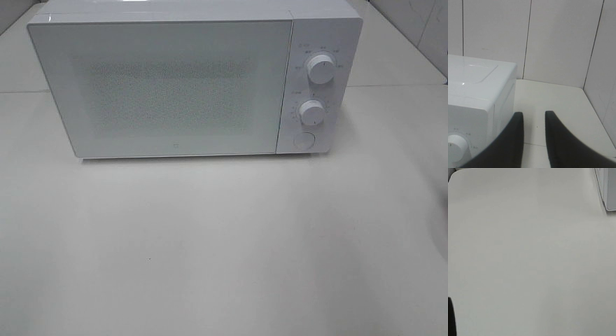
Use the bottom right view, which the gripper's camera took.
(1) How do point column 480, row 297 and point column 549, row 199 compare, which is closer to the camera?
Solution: Point column 480, row 297 is closer.
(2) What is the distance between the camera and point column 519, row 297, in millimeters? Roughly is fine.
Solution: 333 millimeters from the camera.
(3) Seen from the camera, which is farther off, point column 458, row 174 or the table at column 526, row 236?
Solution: point column 458, row 174
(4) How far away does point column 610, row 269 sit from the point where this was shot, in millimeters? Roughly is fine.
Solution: 339 millimeters.
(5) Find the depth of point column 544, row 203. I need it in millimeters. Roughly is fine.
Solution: It's 447 millimeters away.
